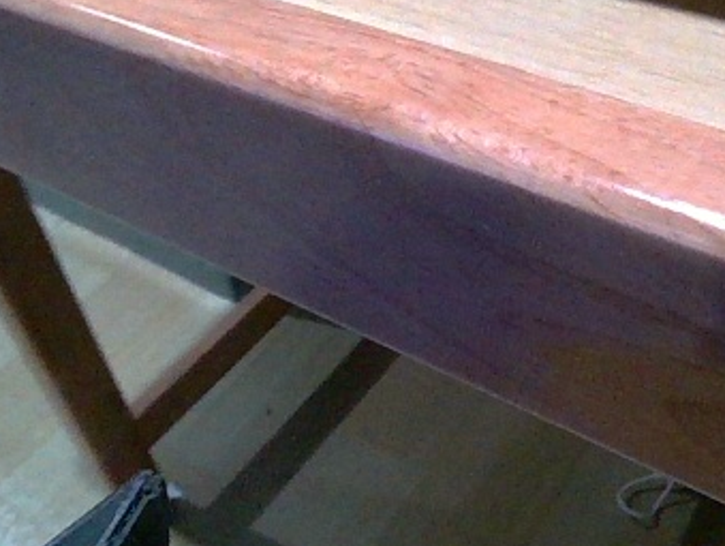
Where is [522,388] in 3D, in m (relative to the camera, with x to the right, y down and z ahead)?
(0.024, 0.017, 0.126)

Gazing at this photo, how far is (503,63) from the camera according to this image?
0.129m

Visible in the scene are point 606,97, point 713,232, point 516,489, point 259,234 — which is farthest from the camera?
point 516,489

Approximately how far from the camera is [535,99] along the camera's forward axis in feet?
0.376

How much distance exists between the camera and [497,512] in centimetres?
83.8

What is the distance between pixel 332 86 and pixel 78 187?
0.077 metres

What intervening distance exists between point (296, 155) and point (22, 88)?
0.067m

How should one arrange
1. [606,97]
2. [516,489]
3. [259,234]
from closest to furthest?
[606,97] < [259,234] < [516,489]

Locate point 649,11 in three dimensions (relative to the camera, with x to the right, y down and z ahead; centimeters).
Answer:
(5.2, -4.7, 15.2)

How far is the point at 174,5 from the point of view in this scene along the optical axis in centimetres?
14.1

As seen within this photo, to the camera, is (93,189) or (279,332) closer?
(93,189)

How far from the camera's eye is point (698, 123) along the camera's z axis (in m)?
0.110

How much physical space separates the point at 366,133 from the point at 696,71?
2.20 inches

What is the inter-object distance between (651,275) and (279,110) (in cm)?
5.6

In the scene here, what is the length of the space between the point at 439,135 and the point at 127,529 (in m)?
0.059

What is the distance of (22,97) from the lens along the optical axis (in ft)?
0.545

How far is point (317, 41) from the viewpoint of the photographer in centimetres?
13.0

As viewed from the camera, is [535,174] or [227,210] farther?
[227,210]

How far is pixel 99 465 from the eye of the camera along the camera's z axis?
802 millimetres

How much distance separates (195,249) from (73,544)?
0.082 metres

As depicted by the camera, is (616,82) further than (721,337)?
Yes

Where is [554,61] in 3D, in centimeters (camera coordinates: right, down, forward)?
(3.0, -3.3, 13.2)

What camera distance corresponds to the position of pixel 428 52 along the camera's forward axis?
0.417 ft
